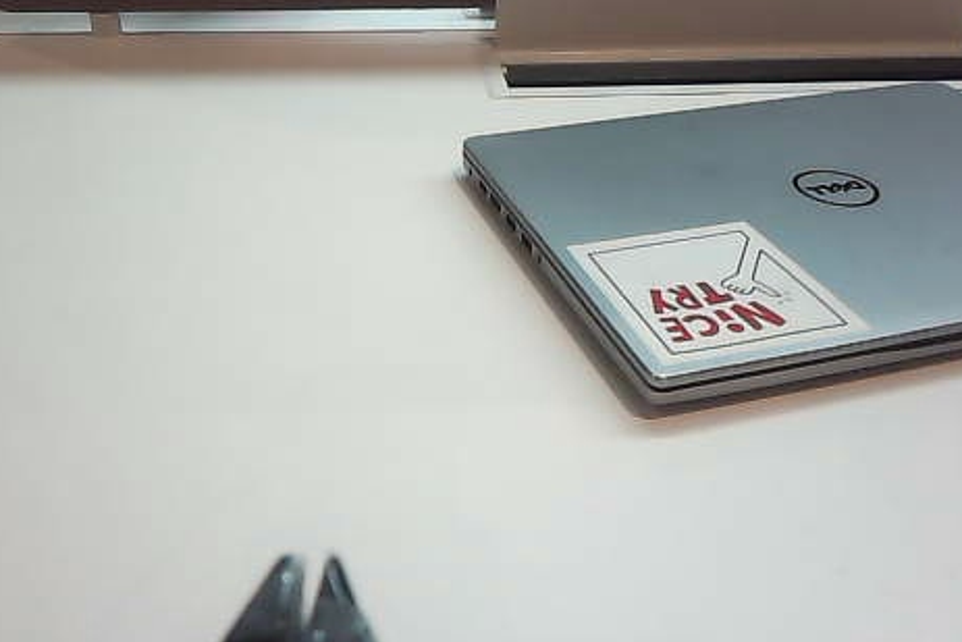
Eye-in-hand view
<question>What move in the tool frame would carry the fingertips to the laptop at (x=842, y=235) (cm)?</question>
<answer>Go 21.5 centimetres right, 14.6 centimetres down and 32.6 centimetres forward.</answer>
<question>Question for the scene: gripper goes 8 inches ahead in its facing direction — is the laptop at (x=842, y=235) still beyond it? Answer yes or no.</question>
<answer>Yes</answer>
